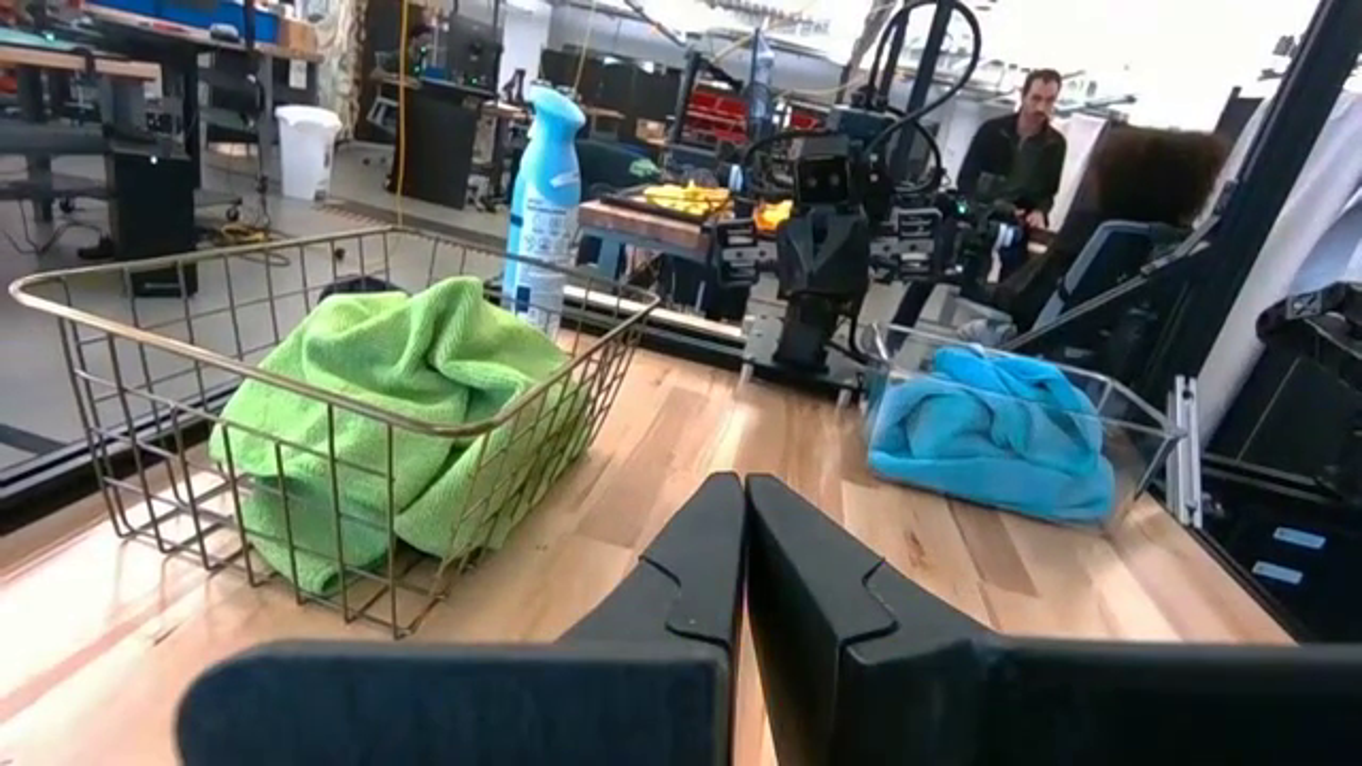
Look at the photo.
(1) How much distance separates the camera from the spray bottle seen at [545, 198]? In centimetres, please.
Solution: 62.5 centimetres.
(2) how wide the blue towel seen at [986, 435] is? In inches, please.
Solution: 7.3 inches.
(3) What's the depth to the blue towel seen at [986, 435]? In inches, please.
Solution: 22.1 inches.
